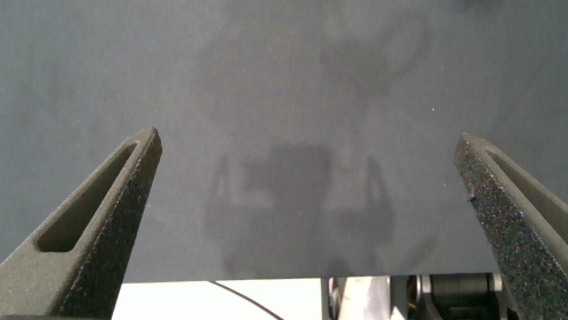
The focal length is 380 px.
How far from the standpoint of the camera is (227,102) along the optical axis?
0.271 m

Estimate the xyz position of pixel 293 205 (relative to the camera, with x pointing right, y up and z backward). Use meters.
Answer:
(0.007, -0.032, -0.275)

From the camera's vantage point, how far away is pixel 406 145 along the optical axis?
0.271m

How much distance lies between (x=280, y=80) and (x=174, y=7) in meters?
0.091

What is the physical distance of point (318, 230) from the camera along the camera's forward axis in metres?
0.276

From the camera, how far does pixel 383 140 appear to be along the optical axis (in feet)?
0.888

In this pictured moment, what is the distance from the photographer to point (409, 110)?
269mm

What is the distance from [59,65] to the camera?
27.0cm

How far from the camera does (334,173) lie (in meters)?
0.273

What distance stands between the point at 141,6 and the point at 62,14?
0.190 feet

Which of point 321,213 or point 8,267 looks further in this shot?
point 321,213

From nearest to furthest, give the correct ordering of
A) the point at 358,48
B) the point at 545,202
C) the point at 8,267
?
the point at 8,267
the point at 545,202
the point at 358,48

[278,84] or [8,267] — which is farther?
[278,84]

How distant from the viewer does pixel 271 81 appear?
10.61 inches

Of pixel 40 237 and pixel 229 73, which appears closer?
pixel 40 237

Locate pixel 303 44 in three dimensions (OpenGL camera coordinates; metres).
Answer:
(0.014, 0.082, -0.267)

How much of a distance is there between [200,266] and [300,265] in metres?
0.073

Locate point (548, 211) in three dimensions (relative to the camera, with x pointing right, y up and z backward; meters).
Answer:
(0.065, -0.013, -0.094)

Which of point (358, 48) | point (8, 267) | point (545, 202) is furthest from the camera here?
point (358, 48)

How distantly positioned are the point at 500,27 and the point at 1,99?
36.0 centimetres

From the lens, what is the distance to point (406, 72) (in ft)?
0.876

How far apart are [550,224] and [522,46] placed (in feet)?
0.721

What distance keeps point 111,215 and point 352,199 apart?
0.685 feet
